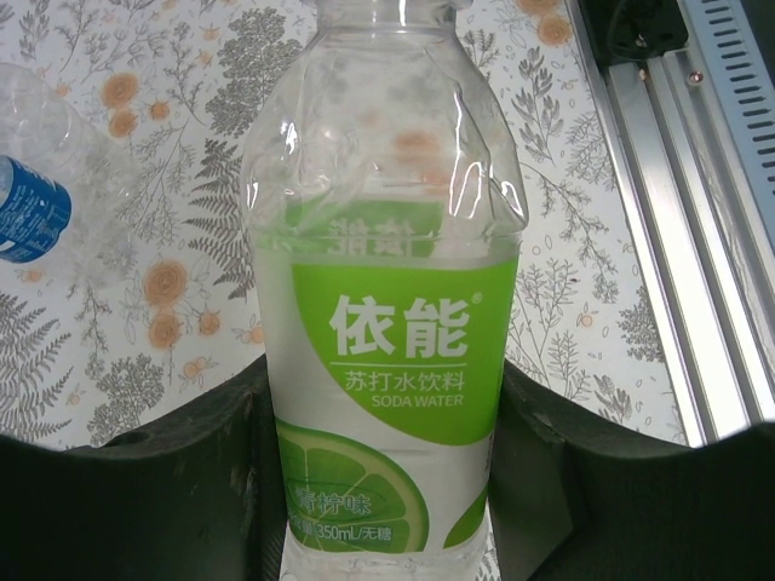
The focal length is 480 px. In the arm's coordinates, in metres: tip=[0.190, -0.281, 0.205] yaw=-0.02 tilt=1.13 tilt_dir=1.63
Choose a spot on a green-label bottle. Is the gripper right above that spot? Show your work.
Green-label bottle: pixel (388, 340)
Spot straight below the gripper: (386, 351)
Offset right in the picture ≈ 0.011 m
Offset up in the picture ≈ -0.007 m (measured parallel to the ground, though from here the point appears above the landing spot)
Picture right, in the arm's axes = (cos(yaw), sin(yaw)) = (cos(-0.02), sin(-0.02)) = (1.000, -0.020)
Picture up, in the arm's axes = (-sin(yaw), cos(yaw)) = (0.020, 1.000)
Move = offset right · picture right + offset up · picture up = 0.011 · (1.000, -0.020) + (-0.007) · (0.020, 1.000) = (0.011, -0.007) m
Target = tip + move = (0.190, -0.281) + (0.011, -0.007) = (0.201, -0.288) m
Length of the move = √(0.011² + (-0.007)²) = 0.013 m
Lined up (within 0.02 m)? 0.013 < 0.02, so yes
